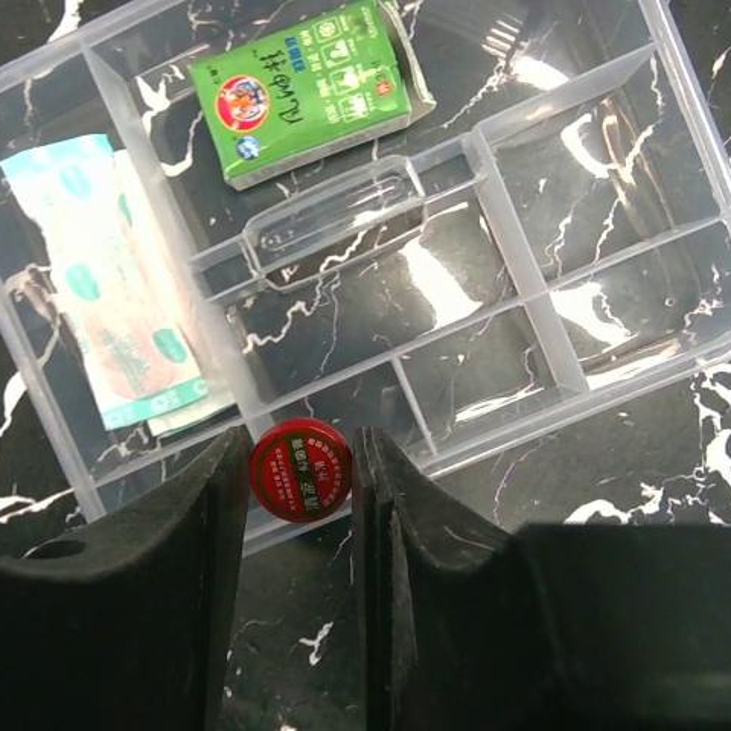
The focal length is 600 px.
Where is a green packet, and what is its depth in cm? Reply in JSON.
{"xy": [314, 90], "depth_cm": 16.5}
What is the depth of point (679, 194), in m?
0.183
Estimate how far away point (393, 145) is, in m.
0.187
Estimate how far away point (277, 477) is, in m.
0.146
